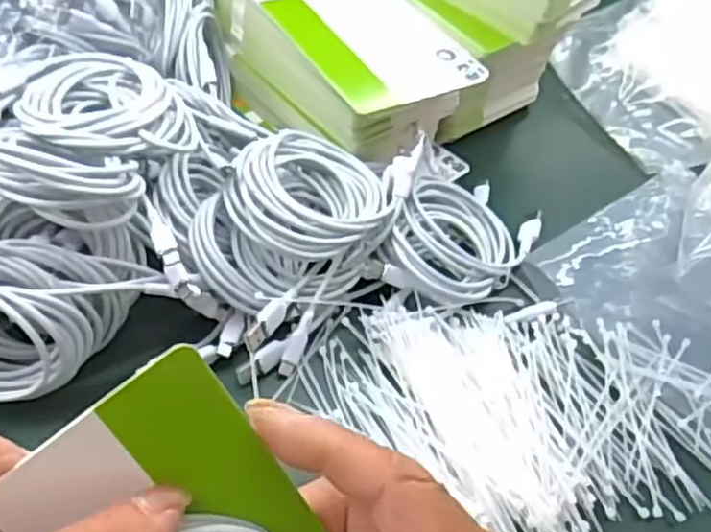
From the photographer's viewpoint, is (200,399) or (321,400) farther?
(321,400)

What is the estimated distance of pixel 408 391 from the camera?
0.419 m

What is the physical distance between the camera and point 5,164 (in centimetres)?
34.0

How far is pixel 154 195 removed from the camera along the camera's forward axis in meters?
0.428

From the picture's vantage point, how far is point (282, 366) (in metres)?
0.425

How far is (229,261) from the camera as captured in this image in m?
0.427

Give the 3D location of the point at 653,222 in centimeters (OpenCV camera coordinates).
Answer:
(20.7, -2.9, 55.0)

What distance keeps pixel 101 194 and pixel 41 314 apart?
6.7cm

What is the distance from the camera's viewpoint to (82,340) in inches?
14.60

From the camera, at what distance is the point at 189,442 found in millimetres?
204

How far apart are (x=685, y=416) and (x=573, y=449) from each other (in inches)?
3.12

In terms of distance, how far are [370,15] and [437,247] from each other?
182 millimetres

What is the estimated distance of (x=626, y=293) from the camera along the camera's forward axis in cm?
50.6

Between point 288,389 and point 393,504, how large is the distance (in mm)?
232

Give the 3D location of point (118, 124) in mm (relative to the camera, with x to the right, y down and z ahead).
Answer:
(-128, -77, 392)

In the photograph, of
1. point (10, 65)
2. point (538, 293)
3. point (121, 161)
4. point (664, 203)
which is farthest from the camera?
point (664, 203)

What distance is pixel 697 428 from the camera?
44.2cm

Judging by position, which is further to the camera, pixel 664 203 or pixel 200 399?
pixel 664 203

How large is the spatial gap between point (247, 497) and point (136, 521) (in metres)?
0.040

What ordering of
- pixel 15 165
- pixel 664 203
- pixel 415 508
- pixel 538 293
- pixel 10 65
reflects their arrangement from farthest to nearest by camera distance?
1. pixel 664 203
2. pixel 538 293
3. pixel 10 65
4. pixel 15 165
5. pixel 415 508

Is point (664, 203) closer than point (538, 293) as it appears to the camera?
No

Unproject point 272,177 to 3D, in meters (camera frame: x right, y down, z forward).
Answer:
(-0.049, -0.051, 0.431)

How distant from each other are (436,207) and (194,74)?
188 millimetres
